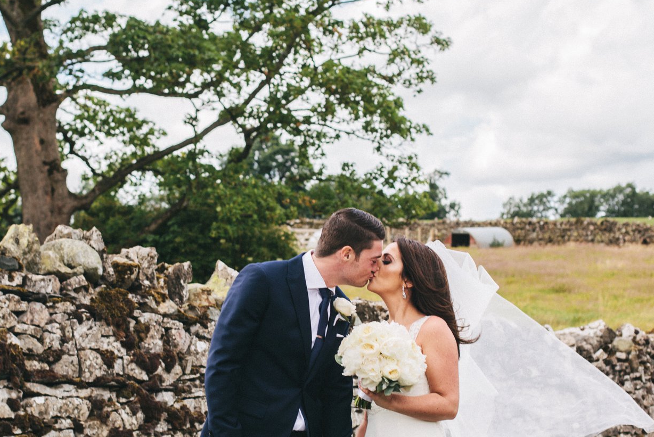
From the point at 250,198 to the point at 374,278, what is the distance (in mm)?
8616

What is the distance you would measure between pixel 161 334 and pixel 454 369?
2757mm

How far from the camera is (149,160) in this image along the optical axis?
1416 cm

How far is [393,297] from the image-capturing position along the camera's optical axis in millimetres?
4492

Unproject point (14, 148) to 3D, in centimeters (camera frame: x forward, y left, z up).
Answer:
(1323, 565, 127)

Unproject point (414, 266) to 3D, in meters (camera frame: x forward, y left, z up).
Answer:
(4.44, -0.50, -0.28)

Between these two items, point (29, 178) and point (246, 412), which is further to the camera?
point (29, 178)

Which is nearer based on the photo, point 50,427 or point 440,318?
point 440,318

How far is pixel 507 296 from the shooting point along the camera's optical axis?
18.2 m

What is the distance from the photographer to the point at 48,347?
5.39m

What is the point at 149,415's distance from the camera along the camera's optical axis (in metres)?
5.80

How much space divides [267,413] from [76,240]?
2.87m

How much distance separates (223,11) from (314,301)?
12.1m

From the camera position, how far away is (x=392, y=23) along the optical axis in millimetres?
16473

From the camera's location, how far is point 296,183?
15.4 m

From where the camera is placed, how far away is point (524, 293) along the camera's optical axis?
18.7m

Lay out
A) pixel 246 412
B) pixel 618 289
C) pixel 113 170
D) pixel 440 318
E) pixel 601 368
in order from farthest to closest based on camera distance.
1. pixel 618 289
2. pixel 113 170
3. pixel 601 368
4. pixel 440 318
5. pixel 246 412

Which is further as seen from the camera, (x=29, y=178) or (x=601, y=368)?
(x=29, y=178)

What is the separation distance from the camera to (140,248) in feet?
20.5

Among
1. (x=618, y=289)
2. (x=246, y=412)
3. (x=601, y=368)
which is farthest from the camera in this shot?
(x=618, y=289)

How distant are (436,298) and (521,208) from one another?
242 feet

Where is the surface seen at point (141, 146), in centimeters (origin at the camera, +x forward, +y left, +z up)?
(1537, 384, 150)

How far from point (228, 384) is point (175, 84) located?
32.7ft
